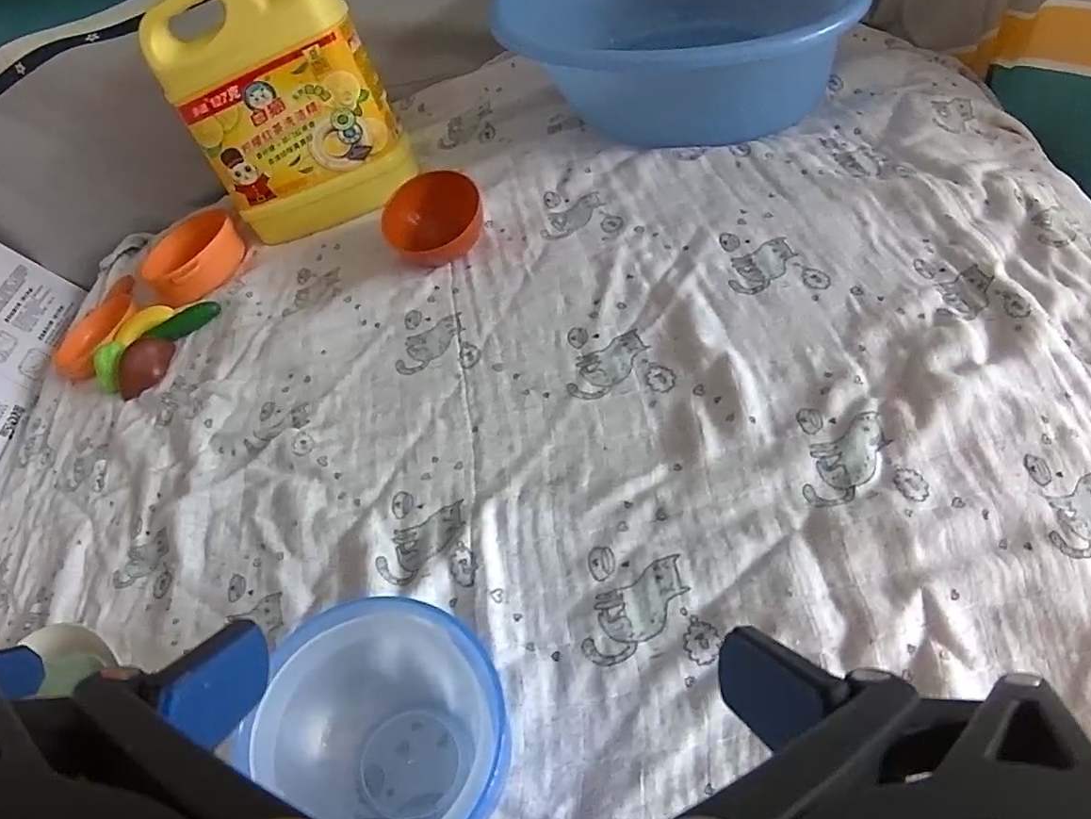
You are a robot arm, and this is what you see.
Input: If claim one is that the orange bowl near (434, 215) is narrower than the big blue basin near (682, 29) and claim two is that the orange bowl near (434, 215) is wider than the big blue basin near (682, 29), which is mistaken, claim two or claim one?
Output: claim two
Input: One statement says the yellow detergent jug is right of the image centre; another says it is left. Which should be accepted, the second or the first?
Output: the second
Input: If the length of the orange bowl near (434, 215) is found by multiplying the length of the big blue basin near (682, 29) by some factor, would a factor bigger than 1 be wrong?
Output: yes
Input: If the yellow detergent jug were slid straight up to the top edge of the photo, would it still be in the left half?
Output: yes
